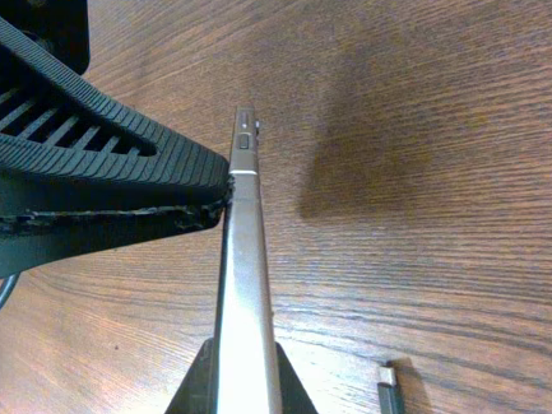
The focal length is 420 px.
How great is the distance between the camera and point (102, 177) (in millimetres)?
70

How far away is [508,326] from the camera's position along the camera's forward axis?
14.3 centimetres

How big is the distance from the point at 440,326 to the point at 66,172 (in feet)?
0.465

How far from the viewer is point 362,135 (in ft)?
0.582

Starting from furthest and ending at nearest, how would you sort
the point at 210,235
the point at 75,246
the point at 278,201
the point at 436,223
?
1. the point at 210,235
2. the point at 278,201
3. the point at 436,223
4. the point at 75,246

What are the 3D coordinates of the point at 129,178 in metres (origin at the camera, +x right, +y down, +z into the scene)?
(-0.027, -0.005, 0.073)

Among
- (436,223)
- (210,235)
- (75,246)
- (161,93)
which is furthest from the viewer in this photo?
(161,93)

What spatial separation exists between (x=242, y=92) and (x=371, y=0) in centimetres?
8.1

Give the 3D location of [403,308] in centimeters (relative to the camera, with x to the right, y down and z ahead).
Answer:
(5.0, 4.1, 16.8)

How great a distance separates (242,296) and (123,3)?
0.315m

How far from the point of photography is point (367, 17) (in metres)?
0.175

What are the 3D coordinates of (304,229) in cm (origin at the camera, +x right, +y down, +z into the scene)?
(1.3, 1.1, 20.0)

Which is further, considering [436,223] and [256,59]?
[256,59]

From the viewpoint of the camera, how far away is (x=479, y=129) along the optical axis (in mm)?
147

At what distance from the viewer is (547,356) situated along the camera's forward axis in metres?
0.136

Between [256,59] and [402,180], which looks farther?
[256,59]

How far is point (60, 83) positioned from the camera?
0.282 feet

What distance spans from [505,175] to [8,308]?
2.085 feet

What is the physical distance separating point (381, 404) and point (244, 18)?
0.200 m

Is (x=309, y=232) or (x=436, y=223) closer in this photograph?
(x=436, y=223)

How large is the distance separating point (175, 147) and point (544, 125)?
0.117m

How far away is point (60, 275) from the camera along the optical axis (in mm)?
417

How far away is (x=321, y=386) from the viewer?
196 millimetres
